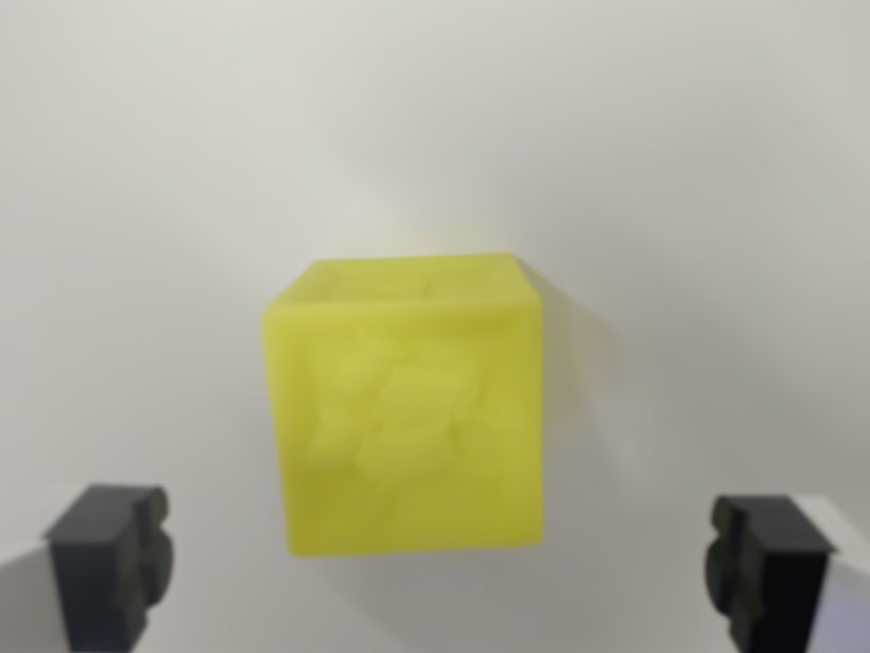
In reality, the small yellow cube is 5.2 cm wide.
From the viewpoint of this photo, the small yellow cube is 13.3 cm away.
